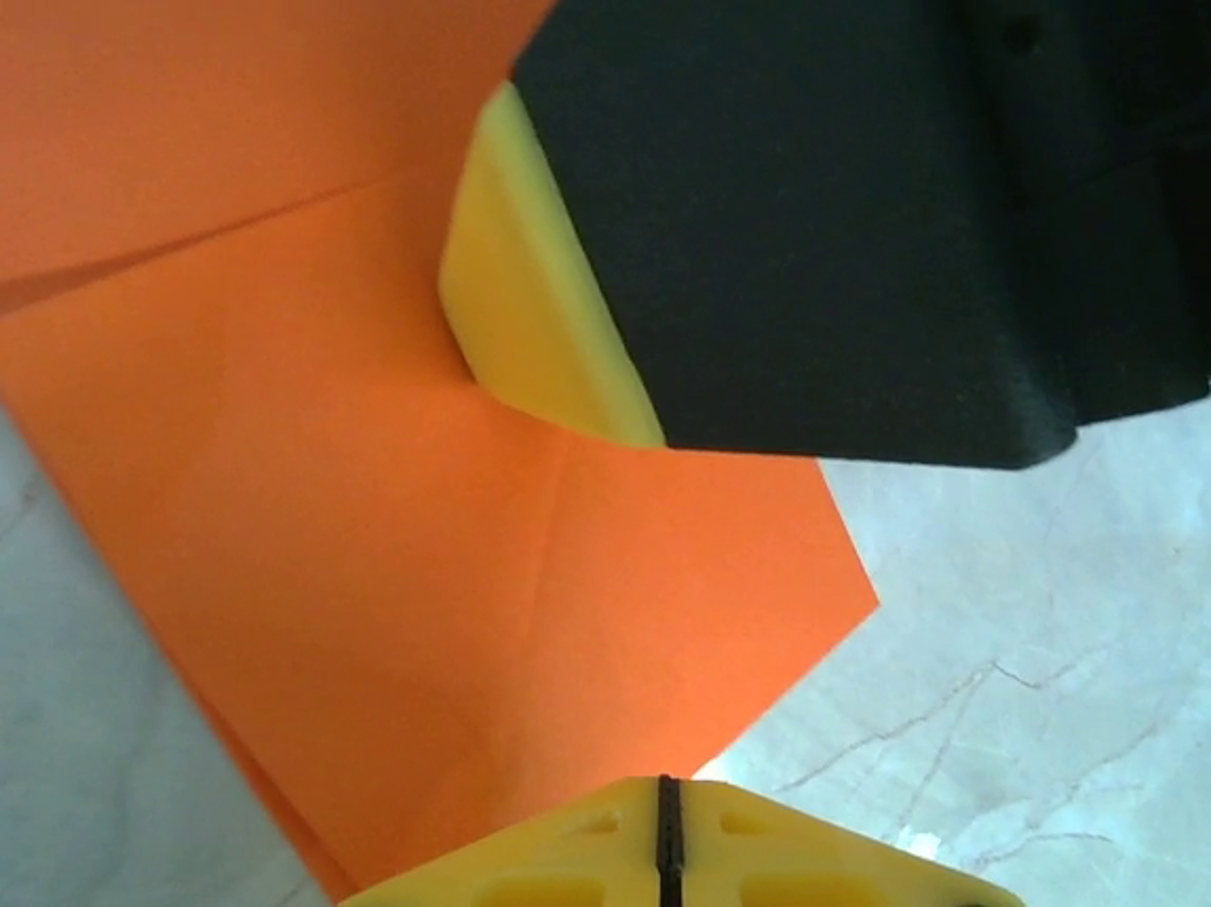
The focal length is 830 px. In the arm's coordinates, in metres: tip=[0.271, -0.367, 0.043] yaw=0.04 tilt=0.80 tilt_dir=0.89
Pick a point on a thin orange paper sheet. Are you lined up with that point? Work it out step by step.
Thin orange paper sheet: at (448, 612)
Going straight down, the gripper lands at: (571, 786)
Error right in the picture ≈ -0.018 m
Error up in the picture ≈ 0.024 m
Picture right, in the arm's axes = (cos(yaw), sin(yaw)) = (cos(0.04), sin(0.04)) = (0.999, 0.040)
Picture up, in the arm's axes = (-sin(yaw), cos(yaw)) = (-0.040, 0.999)
Move = error right × picture right + error up × picture up = -0.018 × (0.999, 0.040) + 0.024 × (-0.040, 0.999) = (-0.019, 0.023) m
New position = tip + move = (0.271, -0.367) + (-0.019, 0.023) = (0.252, -0.344) m
Distance to move = √((-0.019)² + 0.023²) = 0.030 m
Lined up (within 0.02 m)? 0.030 ≥ 0.02, so no
